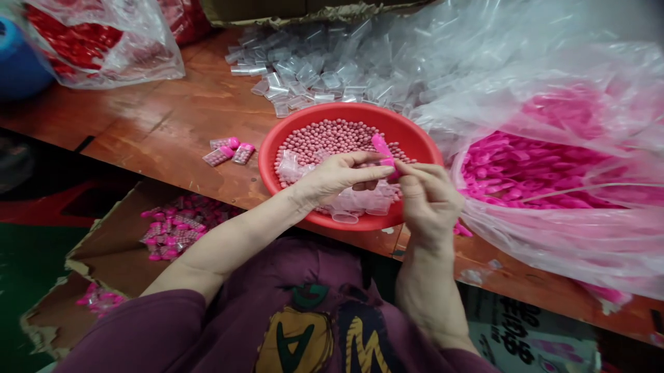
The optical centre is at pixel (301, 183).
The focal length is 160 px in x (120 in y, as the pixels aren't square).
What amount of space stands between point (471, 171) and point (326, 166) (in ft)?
1.439

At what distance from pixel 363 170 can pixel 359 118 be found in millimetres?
239

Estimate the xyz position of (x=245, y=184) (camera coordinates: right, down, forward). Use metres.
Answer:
(-0.134, 0.002, 0.392)

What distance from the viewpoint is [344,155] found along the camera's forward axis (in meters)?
0.219

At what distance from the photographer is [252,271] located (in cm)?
33.1

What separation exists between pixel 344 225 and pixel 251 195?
0.230 metres

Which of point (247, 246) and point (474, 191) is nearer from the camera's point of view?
point (247, 246)

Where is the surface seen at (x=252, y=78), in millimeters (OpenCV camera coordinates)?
(-155, -438, 513)

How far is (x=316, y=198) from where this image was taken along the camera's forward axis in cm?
21.4

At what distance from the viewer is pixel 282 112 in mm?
457

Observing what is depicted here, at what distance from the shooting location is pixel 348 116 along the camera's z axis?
14.17 inches

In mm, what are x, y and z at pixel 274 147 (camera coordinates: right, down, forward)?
(-54, -95, 328)

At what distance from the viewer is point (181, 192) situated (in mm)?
686

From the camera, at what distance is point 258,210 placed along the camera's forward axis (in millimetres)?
225

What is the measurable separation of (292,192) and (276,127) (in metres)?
0.194

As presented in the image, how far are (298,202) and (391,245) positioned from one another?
0.943ft

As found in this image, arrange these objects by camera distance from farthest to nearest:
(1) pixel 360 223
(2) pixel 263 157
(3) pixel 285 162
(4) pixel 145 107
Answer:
(4) pixel 145 107, (3) pixel 285 162, (2) pixel 263 157, (1) pixel 360 223

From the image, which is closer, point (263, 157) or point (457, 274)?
point (263, 157)

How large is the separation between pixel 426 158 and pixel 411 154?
0.034 meters

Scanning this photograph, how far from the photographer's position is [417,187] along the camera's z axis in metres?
0.189

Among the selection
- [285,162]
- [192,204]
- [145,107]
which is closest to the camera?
[285,162]

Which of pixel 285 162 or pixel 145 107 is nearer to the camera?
pixel 285 162

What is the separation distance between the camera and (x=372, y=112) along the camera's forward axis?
343mm
